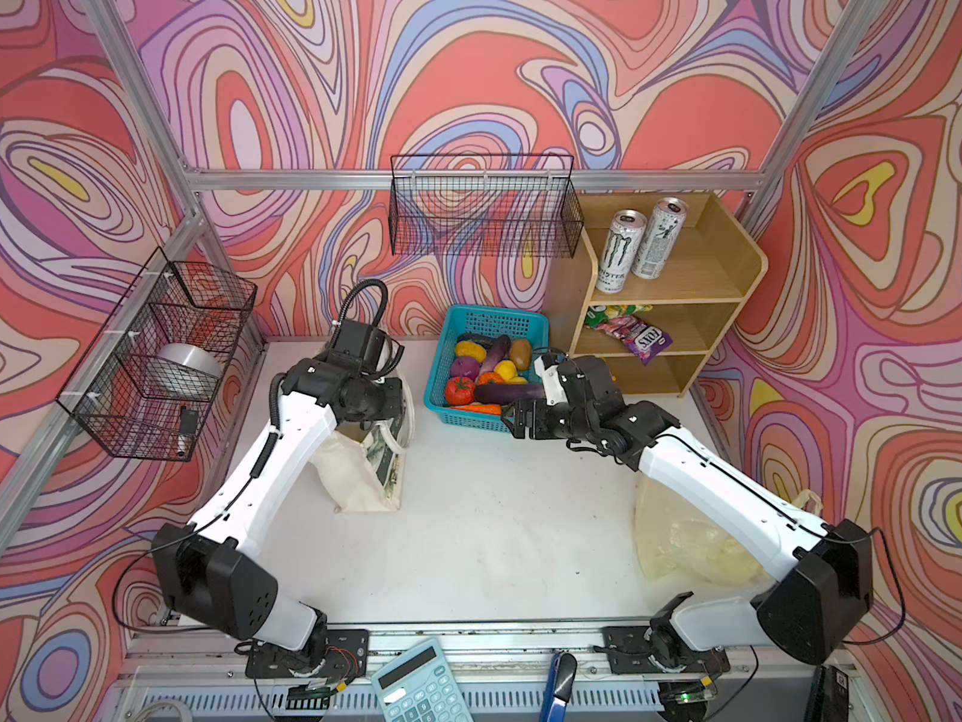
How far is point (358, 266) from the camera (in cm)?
111.2
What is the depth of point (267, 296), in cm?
116.8
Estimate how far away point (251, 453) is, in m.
0.474
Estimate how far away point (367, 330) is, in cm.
60.6
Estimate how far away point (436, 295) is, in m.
1.187
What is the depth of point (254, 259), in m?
1.079
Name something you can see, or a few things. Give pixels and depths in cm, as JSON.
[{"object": "orange toy carrot", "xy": [477, 407], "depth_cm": 100.2}, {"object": "green snack packet", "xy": [596, 315], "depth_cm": 97.2}, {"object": "teal plastic basket", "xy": [532, 325], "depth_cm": 117.2}, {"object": "white Monster can", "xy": [620, 250], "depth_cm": 79.2}, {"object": "yellow toy lemon", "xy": [508, 370], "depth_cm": 110.2}, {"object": "wooden shelf unit", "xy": [624, 311], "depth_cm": 98.3}]
